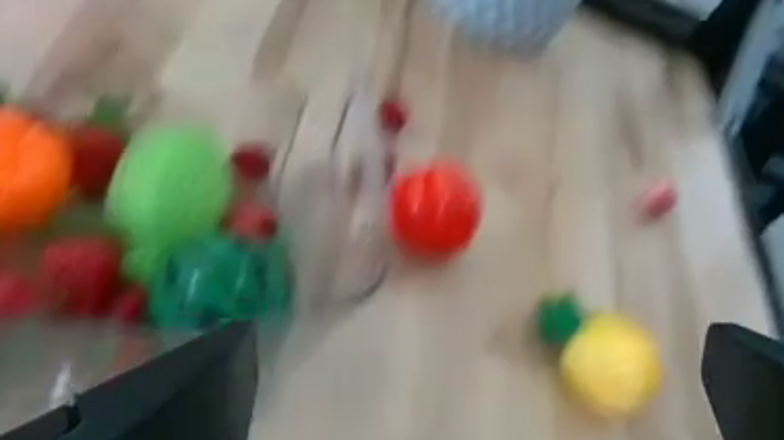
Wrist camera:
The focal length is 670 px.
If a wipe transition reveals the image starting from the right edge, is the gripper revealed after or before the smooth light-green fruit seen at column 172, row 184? before
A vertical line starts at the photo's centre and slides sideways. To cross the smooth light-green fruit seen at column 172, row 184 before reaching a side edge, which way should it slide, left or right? left
